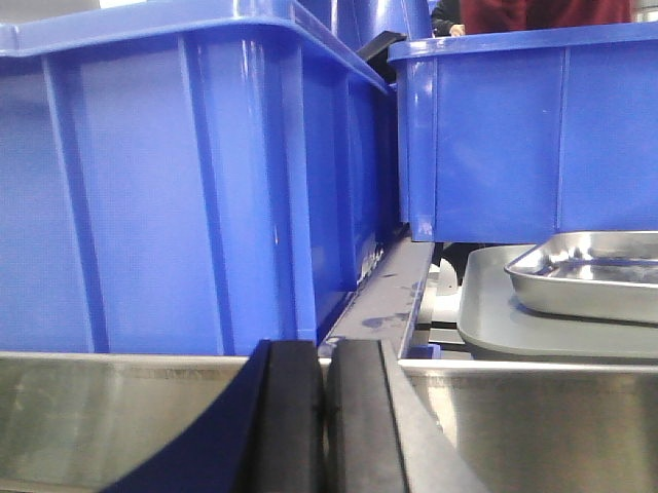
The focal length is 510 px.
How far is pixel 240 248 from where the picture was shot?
21.3cm

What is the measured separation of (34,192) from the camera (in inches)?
9.02

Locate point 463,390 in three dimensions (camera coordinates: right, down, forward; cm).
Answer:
(5.1, 5.8, 18.1)

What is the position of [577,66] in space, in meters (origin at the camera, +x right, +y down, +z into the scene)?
(0.194, -0.119, 0.382)

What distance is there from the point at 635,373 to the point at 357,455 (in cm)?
13.7

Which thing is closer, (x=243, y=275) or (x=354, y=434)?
(x=354, y=434)

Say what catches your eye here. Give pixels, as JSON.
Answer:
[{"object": "grey tray", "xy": [492, 318]}]

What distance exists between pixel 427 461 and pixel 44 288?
0.714 ft

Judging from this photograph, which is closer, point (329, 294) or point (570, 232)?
point (329, 294)

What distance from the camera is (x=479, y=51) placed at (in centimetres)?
39.6

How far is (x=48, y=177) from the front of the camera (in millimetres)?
225

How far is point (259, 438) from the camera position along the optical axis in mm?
78

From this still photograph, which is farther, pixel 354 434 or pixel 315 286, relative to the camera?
pixel 315 286

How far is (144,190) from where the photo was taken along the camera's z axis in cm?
21.6

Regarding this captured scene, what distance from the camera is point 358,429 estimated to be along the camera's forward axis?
7.8 cm

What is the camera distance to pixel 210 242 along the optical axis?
208 mm

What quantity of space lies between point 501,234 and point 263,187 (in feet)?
0.91
